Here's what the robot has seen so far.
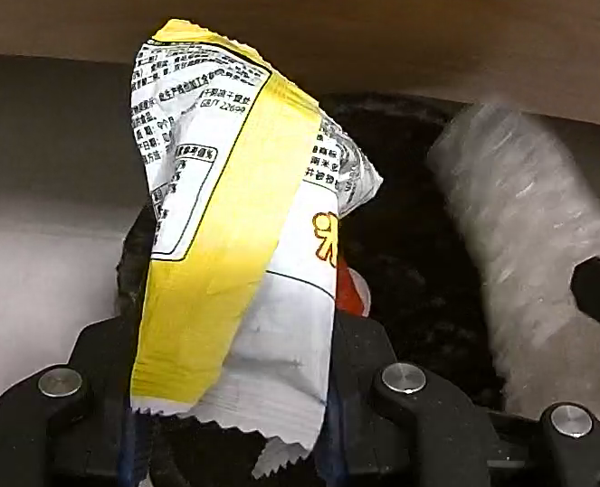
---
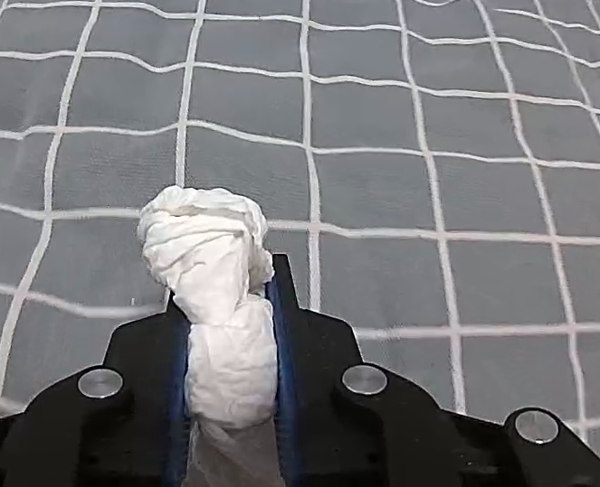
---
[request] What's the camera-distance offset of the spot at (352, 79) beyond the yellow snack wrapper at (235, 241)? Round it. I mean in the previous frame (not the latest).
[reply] ~21 cm.
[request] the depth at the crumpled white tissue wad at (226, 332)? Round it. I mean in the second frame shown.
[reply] ~9 cm.
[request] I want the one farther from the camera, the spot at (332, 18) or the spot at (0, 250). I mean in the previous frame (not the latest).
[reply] The spot at (0, 250).
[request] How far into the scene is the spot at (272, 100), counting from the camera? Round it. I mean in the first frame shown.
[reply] ~10 cm.
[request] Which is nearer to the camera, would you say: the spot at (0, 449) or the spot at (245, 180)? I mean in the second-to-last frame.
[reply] The spot at (0, 449).
